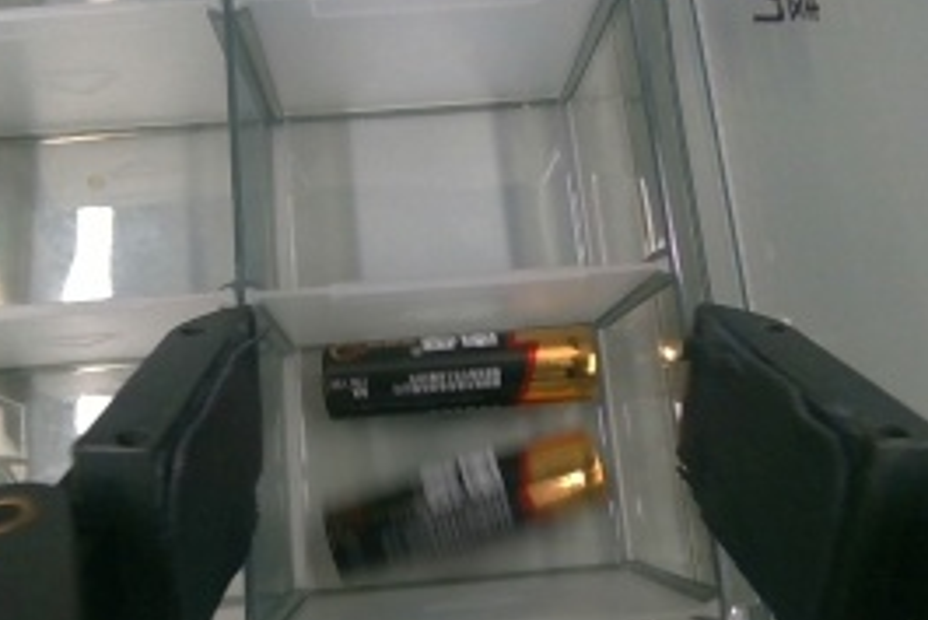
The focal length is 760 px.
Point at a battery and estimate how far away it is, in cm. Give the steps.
Location: (527, 366)
Endpoints: (322, 381), (598, 362)
Span in the image = sqrt((598 - 322)^2 + (381 - 362)^2) = 277 px
True span: about 5.0 cm
Distance = focal length * true span / span in the image = 760 * 5.0 / 277 = 13.7 cm
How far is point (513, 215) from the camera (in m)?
0.16
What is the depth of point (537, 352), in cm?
13.6
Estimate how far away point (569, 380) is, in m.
0.14
